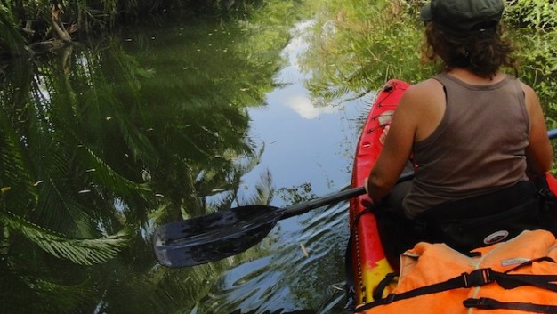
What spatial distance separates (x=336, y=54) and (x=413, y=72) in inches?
83.9

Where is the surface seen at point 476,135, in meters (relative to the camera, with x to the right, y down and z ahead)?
(0.67, -0.07, 1.96)

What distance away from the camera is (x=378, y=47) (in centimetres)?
934

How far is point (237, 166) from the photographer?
4.88 m

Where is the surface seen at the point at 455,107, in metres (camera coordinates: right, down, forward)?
(0.59, -0.17, 1.93)

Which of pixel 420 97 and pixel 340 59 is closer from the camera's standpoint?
pixel 420 97

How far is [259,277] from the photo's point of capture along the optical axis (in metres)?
3.19

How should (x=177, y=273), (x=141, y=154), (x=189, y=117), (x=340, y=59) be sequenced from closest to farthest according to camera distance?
(x=177, y=273) < (x=141, y=154) < (x=189, y=117) < (x=340, y=59)

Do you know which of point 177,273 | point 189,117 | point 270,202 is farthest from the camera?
point 189,117

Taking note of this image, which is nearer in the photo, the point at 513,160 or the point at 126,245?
the point at 513,160

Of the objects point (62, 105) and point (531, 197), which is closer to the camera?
point (531, 197)

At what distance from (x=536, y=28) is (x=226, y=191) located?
6699 millimetres

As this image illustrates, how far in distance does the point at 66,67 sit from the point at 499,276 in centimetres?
957

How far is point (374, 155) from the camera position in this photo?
337 centimetres

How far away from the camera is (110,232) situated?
3.90 m

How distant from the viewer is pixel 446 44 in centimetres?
202

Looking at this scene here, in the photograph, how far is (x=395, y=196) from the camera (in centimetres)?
258

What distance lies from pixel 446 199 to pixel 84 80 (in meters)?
7.50

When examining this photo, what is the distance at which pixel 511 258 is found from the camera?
5.35 ft

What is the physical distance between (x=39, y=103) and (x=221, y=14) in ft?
35.5

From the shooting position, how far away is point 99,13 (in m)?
13.3

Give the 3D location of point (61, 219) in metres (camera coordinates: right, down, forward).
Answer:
(-1.50, 0.43, 4.03)

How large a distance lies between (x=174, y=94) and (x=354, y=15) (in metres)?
7.63
